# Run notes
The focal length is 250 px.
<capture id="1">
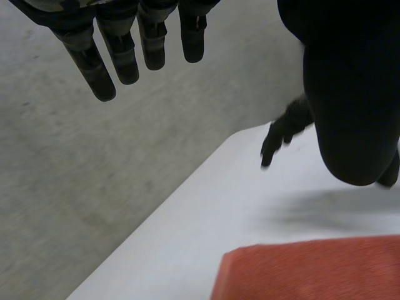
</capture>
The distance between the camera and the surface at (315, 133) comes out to 624 millimeters.
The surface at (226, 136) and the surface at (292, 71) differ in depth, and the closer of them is the surface at (226, 136).
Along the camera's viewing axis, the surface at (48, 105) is 605 millimeters out.
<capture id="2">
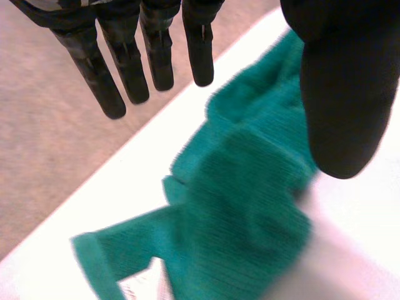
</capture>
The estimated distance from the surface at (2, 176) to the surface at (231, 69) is 605 millimeters.
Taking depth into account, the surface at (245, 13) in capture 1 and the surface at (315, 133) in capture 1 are 871 millimeters apart.
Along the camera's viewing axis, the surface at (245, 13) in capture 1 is 1209 millimeters out.
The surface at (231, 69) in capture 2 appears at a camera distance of 613 millimeters.
